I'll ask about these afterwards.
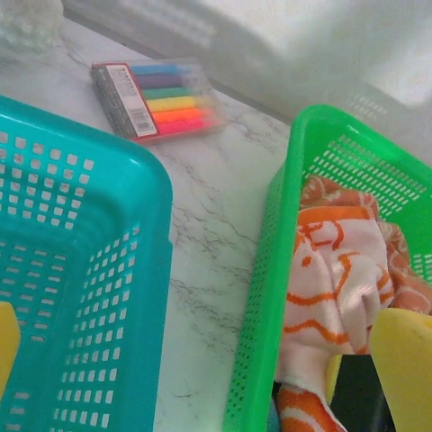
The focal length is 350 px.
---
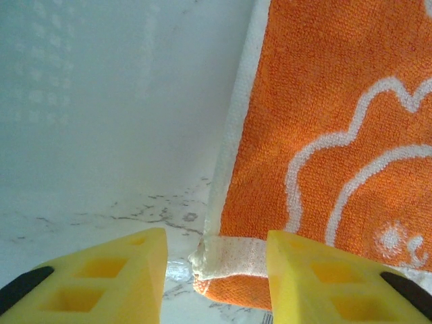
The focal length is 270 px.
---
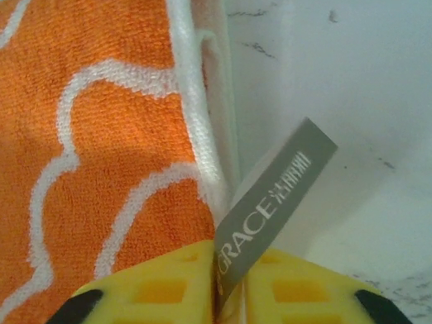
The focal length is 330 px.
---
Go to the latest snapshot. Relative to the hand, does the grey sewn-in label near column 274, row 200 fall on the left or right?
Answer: Right, no doubt.
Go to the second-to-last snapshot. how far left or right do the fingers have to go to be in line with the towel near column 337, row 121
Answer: 2.0 inches to the right, more or less.
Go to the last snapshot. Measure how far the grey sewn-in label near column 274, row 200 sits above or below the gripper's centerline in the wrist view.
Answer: It's 1.0 inches up.
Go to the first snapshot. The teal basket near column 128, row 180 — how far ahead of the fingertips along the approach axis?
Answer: 5.5 inches more.
